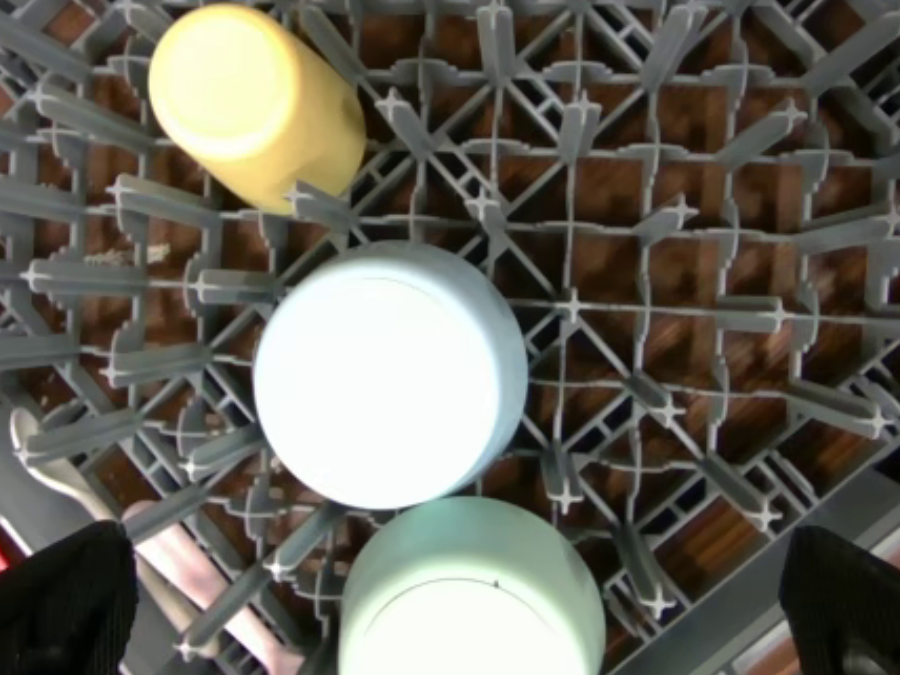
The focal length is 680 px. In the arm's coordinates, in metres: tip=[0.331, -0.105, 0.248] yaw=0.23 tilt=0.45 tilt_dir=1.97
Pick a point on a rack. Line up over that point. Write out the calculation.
Rack: pixel (802, 247)
Going straight down, the gripper lands at: (495, 404)
Gap right in the image ≈ 0.142 m
Gap up in the image ≈ 0.068 m
Image right, in the arm's axes = (cos(yaw), sin(yaw)) = (cos(0.23), sin(0.23)) = (0.974, 0.228)
Image up, in the arm's axes = (-sin(yaw), cos(yaw)) = (-0.228, 0.974)
Move = gap right * image right + gap up * image up = 0.142 * (0.974, 0.228) + 0.068 * (-0.228, 0.974) = (0.123, 0.099) m
Target = tip + move = (0.331, -0.105) + (0.123, 0.099) = (0.454, -0.006) m
Distance to move = sqrt(0.123^2 + 0.099^2) = 0.158 m
Lined up already (within 0.02 m)? 0.158 >= 0.02, so no
